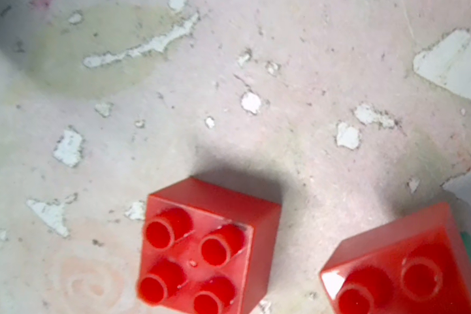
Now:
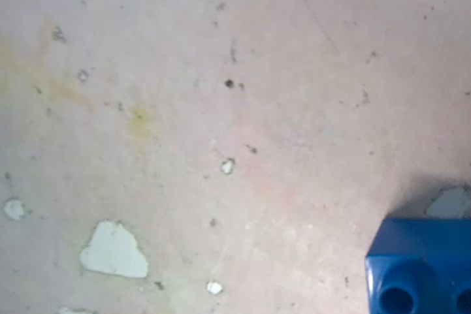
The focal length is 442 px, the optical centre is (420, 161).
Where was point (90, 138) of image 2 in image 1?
out of view
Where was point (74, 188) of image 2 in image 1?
out of view
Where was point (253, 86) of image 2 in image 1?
out of view
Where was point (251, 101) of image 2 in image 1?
out of view
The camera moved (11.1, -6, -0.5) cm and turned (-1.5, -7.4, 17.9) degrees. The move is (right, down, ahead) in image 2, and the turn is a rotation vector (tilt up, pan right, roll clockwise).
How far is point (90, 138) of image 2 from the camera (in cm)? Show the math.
Same point in image 1: out of view, so can't triangulate
Depth: about 12.5 cm
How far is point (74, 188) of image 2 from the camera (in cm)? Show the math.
Same point in image 1: out of view, so can't triangulate
Depth: about 13.0 cm
